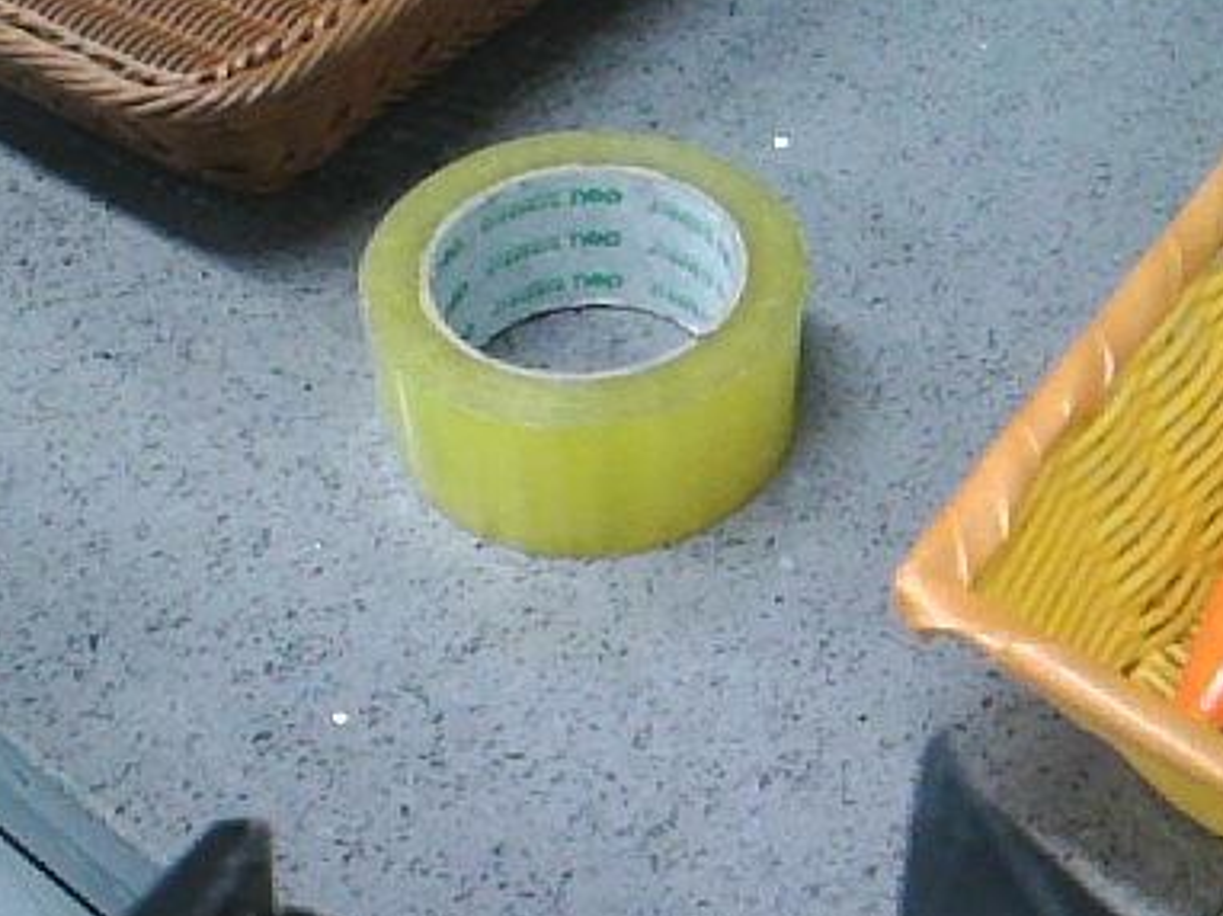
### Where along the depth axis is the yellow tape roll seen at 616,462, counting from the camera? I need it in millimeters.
The yellow tape roll seen at 616,462 sits about 368 millimeters away.

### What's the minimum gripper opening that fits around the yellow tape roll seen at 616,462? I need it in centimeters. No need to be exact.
I'd estimate 10 centimeters.

